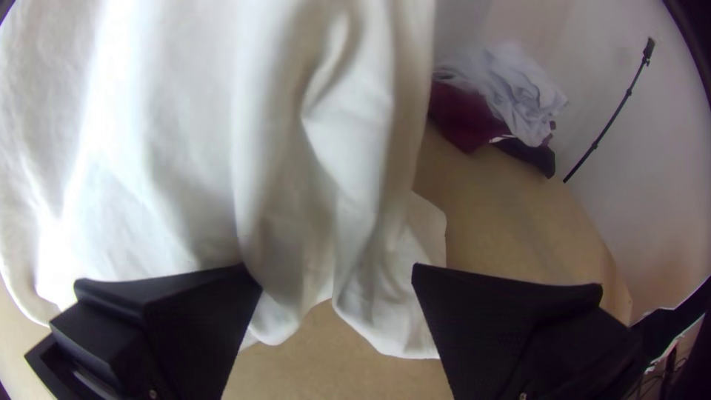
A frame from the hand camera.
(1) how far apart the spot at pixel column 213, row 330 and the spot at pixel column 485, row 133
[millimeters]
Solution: That's roughly 424mm.
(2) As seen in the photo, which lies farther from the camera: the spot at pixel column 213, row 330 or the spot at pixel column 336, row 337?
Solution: It would be the spot at pixel column 336, row 337.
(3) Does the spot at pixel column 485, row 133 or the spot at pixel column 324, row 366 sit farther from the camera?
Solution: The spot at pixel column 485, row 133 is further.
